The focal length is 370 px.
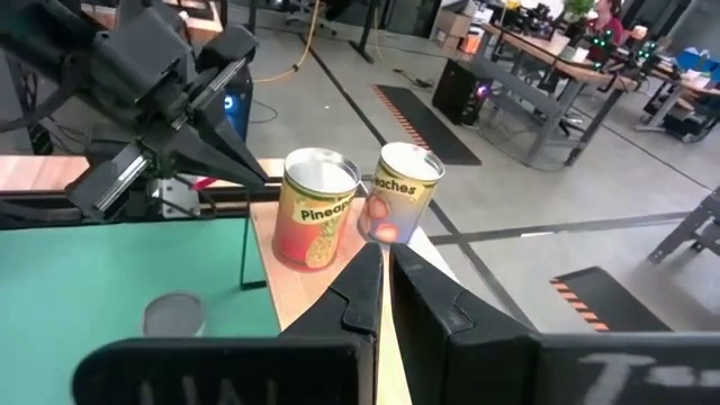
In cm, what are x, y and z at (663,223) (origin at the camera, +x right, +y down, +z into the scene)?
(236.7, 19.0, 280.8)

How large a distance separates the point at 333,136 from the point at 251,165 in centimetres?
241.7

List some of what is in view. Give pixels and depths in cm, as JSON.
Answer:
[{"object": "pineapple can", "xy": [313, 210], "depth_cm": 31.3}]

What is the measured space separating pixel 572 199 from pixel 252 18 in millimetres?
3368

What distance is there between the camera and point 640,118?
16.313 ft

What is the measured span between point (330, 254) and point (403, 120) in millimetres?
2954

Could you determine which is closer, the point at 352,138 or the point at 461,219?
the point at 461,219

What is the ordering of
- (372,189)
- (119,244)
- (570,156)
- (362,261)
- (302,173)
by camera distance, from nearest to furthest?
(362,261) → (302,173) → (372,189) → (119,244) → (570,156)

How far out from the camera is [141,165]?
265mm

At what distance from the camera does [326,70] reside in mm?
3777

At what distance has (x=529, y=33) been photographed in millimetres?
3087

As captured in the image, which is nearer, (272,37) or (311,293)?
(311,293)

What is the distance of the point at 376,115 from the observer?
313.0 cm

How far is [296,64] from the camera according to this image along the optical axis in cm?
363.1

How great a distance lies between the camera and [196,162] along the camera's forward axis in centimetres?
27.7

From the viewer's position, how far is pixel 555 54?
2739 mm

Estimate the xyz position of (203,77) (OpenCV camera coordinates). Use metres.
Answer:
(-0.125, -0.097, 0.290)

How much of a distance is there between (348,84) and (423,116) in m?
0.802
